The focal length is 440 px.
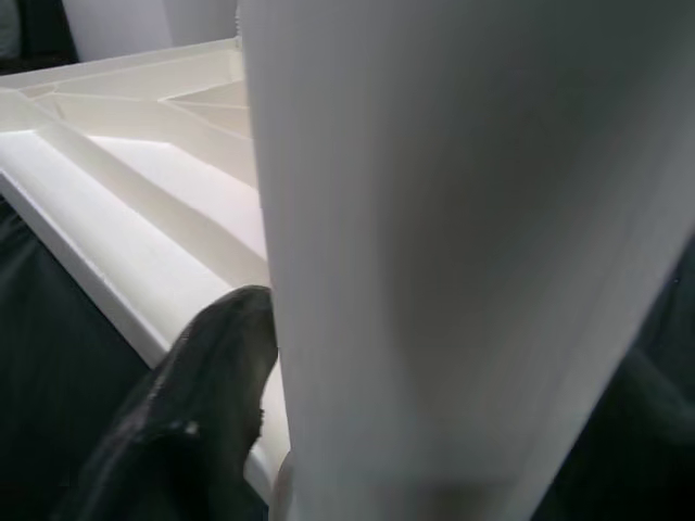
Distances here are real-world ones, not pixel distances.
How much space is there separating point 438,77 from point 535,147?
13mm

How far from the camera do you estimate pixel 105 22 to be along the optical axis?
31.45 inches

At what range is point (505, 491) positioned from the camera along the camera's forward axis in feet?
0.199

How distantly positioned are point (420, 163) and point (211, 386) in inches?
1.58

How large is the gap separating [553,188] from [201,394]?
0.165ft

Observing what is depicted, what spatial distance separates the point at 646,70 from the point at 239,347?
0.060 meters

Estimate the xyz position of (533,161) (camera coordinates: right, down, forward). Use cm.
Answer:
(2.0, -1.0, 4.8)

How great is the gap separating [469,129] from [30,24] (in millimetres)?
1089

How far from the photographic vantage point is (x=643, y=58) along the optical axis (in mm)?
40

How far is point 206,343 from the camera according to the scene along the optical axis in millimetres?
67

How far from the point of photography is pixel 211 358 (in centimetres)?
6.3

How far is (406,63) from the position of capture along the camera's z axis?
4.5 centimetres

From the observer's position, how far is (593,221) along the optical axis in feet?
0.164

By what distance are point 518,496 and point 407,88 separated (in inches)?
2.20

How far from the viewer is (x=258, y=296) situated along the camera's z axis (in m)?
0.073

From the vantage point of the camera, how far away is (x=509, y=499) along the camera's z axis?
61mm

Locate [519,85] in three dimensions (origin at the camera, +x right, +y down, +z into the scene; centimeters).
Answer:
(1.7, -1.7, 4.4)

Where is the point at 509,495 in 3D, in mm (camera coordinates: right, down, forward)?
(22, 33, 61)
